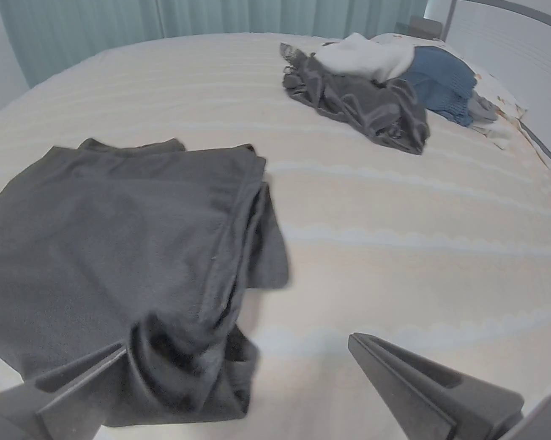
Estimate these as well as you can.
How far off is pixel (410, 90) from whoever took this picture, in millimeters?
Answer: Roughly 250 mm.
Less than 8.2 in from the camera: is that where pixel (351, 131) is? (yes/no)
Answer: No.
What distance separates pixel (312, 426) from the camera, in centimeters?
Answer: Roughly 8.3 cm.
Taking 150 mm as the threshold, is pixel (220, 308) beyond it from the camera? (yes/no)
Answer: No.
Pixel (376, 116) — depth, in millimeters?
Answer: Roughly 247 mm.
